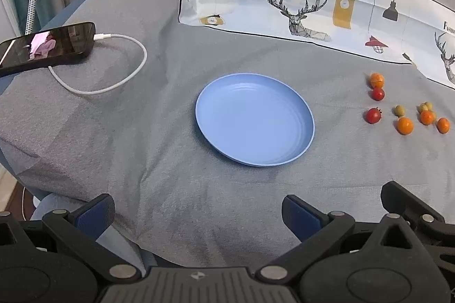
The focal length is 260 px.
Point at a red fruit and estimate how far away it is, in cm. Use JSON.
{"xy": [373, 114], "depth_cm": 42.1}
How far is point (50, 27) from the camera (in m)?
0.325
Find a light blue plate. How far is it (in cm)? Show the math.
Pixel: (252, 117)
Endpoints: (201, 93), (308, 146)
Span in the image = √((308 − 201)² + (146 − 93)²) = 119 px
Actual span ≈ 19.7 cm
Distance = focal length × actual span / span in the image = 260 × 19.7 / 119 = 43.0 cm
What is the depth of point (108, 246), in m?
0.248
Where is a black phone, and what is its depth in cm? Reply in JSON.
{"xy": [68, 44], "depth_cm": 27.4}
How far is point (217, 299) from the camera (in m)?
0.051
